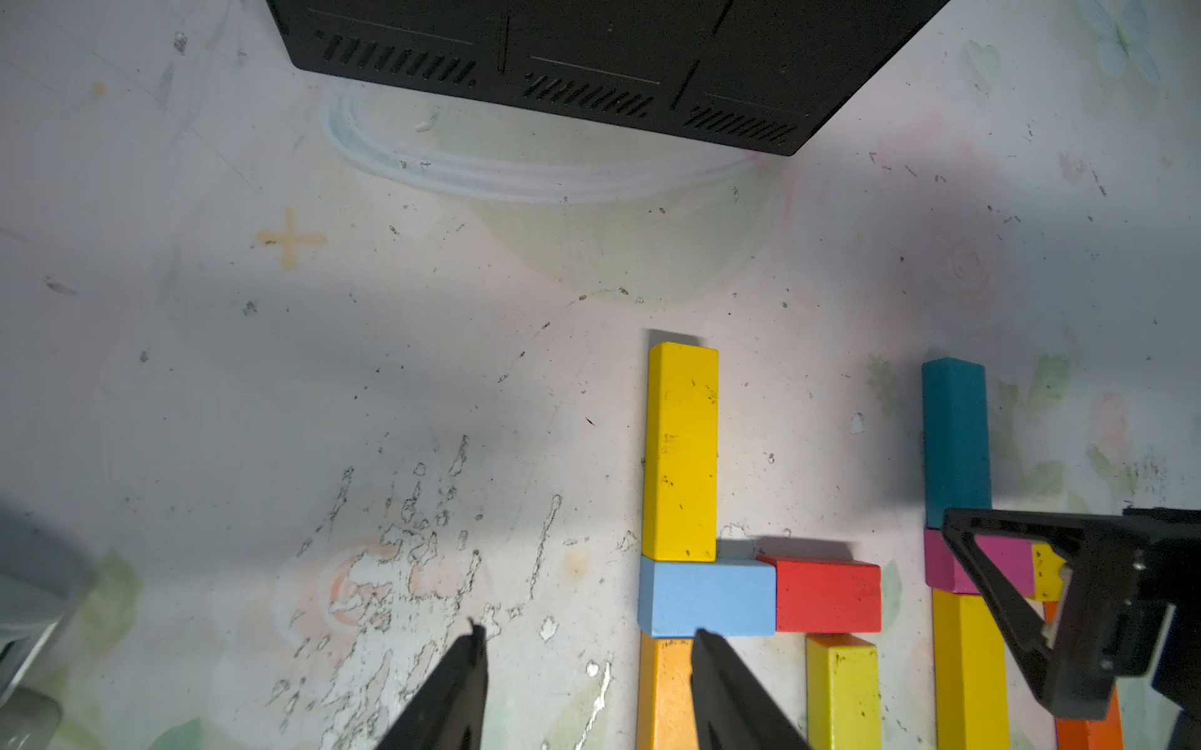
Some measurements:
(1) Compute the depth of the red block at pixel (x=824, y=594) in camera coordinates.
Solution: Approximately 196 millimeters.
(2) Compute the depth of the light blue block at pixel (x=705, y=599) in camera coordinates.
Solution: Approximately 180 millimeters.
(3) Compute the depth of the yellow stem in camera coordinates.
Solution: Approximately 186 millimeters.
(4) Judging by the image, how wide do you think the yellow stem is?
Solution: About 33 millimeters.
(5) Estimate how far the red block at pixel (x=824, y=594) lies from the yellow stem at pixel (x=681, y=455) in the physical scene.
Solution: Approximately 93 millimeters.
